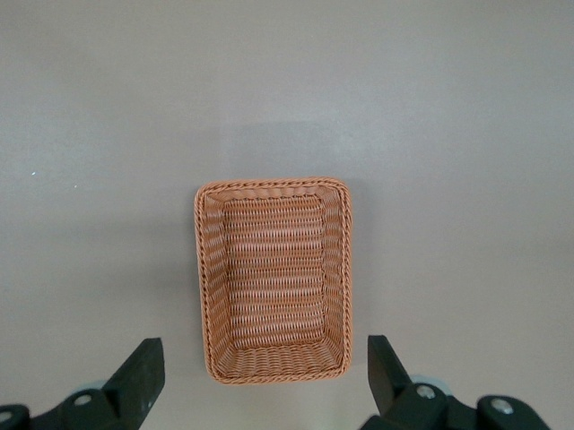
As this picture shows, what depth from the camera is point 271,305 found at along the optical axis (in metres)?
0.621

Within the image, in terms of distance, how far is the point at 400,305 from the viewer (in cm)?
63.1

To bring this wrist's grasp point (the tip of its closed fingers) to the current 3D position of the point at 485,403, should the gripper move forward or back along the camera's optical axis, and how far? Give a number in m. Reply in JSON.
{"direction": "back", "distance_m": 0.066}

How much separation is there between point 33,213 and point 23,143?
11.8cm

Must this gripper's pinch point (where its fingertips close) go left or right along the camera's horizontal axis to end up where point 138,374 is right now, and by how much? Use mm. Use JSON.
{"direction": "left", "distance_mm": 43}

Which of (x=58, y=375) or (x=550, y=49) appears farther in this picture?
(x=58, y=375)

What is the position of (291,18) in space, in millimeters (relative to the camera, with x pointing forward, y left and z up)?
(560, -4, 323)

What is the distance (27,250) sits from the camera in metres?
0.595

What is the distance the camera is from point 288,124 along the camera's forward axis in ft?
1.915

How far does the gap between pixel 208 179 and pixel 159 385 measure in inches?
18.69

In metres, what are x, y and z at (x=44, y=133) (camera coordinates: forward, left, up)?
(0.571, 0.407, 0.139)

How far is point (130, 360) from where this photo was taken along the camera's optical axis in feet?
0.419

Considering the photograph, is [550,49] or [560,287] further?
[560,287]

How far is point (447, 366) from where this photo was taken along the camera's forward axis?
650 mm

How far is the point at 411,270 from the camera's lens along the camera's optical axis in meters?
0.623

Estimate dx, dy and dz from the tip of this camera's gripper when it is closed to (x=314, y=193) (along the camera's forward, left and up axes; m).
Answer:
(0.425, -0.053, 0.098)

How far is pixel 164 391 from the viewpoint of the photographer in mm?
635

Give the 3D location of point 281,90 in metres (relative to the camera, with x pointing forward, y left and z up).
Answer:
(0.575, 0.013, 0.210)

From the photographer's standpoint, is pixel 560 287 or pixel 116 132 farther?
pixel 560 287

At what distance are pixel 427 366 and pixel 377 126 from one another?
17.89 inches

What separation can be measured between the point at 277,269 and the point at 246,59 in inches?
14.06

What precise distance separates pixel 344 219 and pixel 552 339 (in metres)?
0.481

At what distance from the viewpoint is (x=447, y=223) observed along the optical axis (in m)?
0.614

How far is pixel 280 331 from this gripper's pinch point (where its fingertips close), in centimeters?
48.9

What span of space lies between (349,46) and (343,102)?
0.299 feet
